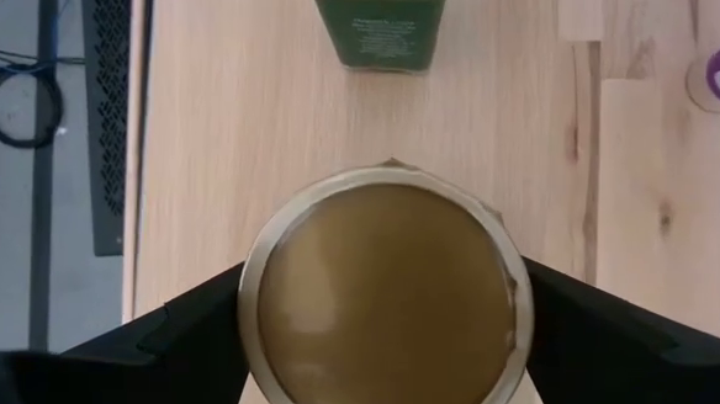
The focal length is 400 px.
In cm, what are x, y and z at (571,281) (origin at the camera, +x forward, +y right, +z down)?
(8.4, 4.4, 1.7)

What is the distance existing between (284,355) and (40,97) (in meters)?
1.607

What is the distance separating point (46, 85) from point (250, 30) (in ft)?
4.821

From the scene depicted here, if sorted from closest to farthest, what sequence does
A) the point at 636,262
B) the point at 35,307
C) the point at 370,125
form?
the point at 370,125
the point at 636,262
the point at 35,307

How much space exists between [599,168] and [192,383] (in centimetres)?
34.0

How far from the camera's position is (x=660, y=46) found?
31.6cm

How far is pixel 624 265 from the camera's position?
31.7cm

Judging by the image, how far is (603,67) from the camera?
0.320 meters

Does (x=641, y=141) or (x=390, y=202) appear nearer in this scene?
(x=390, y=202)

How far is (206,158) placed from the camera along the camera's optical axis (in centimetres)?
19.6

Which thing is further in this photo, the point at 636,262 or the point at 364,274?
the point at 636,262

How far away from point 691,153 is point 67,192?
1536mm

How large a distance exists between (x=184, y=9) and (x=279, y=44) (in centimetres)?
5.3

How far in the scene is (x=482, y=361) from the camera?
7.9 centimetres

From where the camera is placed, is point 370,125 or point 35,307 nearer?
point 370,125

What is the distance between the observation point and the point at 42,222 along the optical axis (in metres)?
1.270

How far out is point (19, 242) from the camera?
127.6cm

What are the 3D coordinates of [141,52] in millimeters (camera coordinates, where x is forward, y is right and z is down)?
(341, -191, -130)

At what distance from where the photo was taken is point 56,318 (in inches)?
49.87

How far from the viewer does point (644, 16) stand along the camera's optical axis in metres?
0.318

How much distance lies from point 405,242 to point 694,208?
34.2 centimetres

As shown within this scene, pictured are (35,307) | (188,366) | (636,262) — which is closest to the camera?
(188,366)

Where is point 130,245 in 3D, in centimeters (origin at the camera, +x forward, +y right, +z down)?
(33.8, -19.8, 3.8)
